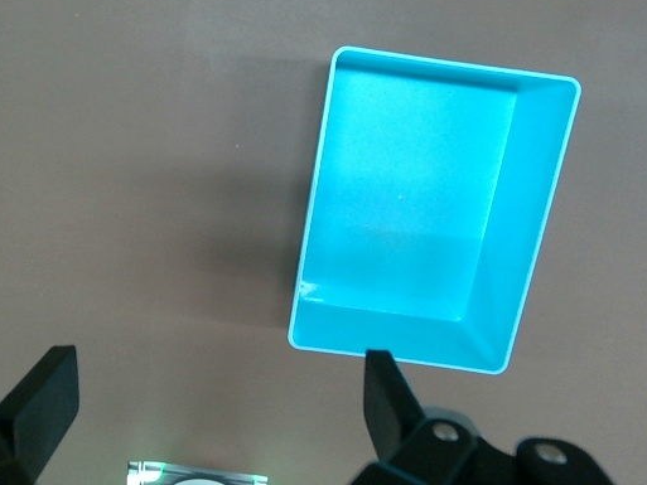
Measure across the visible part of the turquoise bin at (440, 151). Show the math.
Actual span ≈ 25.3 cm
Edge pixels: (310, 193), (544, 230)
Span in pixels = sqrt((544 - 310)^2 + (230 - 193)^2) = 237 px
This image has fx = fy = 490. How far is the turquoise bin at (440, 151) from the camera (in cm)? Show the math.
Depth = focal length * actual span / span in pixels = 490 * 25.3 / 237 = 52.3 cm
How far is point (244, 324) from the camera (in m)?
0.63
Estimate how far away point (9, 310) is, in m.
0.64
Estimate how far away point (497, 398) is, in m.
0.65
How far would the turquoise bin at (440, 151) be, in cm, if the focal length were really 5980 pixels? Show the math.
Depth = focal length * actual span / span in pixels = 5980 * 25.3 / 237 = 638.4 cm
